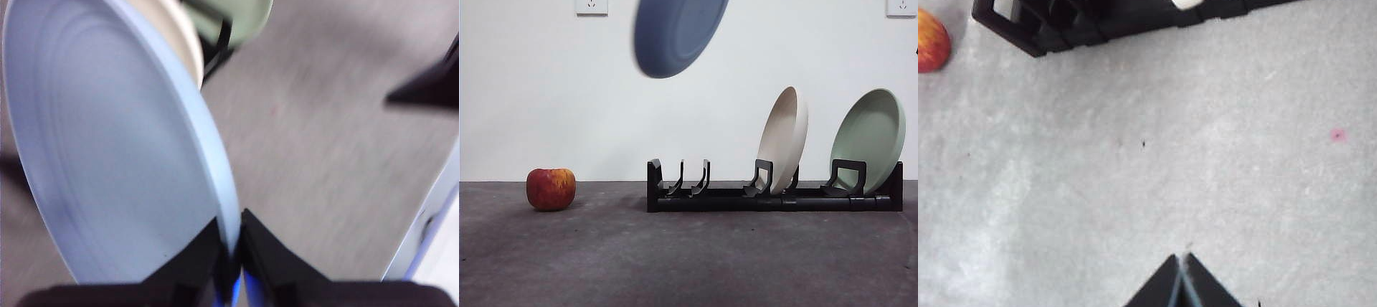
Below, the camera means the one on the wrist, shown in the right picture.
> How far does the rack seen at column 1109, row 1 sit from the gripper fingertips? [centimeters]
35.6
